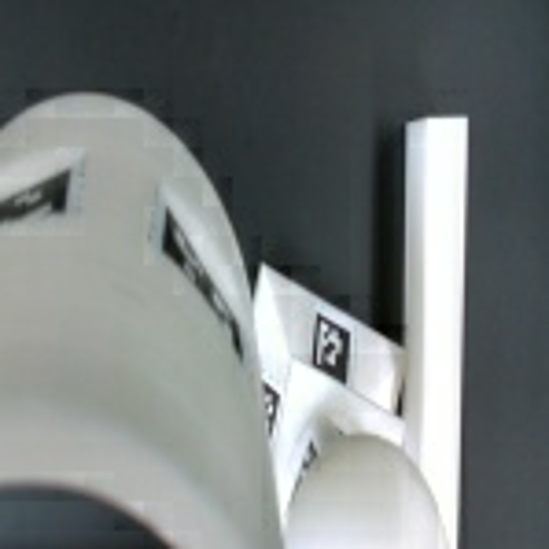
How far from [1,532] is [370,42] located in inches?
9.95

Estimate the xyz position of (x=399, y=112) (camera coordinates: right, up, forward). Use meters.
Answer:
(0.068, 0.050, 0.326)

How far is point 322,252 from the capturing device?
12.80 inches

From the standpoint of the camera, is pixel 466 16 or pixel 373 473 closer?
pixel 373 473

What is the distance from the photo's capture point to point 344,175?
0.324 metres

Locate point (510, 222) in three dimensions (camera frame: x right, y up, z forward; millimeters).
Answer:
(131, 16, 336)

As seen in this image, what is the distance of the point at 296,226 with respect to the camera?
0.323m

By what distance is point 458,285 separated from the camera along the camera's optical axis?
0.301 metres

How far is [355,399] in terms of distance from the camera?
0.871ft

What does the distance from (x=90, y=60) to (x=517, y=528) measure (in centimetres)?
28.4

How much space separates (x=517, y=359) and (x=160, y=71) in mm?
220

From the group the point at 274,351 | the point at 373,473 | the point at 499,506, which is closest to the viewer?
the point at 373,473

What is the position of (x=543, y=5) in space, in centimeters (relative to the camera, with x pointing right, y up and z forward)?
(14.6, 8.2, 33.2)

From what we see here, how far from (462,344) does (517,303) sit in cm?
3.4

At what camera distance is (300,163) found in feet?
1.054

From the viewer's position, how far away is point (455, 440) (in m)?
0.306

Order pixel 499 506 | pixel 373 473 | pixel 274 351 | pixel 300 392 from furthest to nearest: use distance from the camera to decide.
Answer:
pixel 499 506 > pixel 274 351 > pixel 300 392 > pixel 373 473

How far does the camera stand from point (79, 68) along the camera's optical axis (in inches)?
12.03

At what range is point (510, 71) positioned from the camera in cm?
33.2

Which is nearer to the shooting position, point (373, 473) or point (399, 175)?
point (373, 473)

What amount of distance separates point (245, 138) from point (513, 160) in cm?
15.0

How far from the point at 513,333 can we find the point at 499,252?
1.10 inches

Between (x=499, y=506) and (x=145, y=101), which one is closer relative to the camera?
(x=145, y=101)
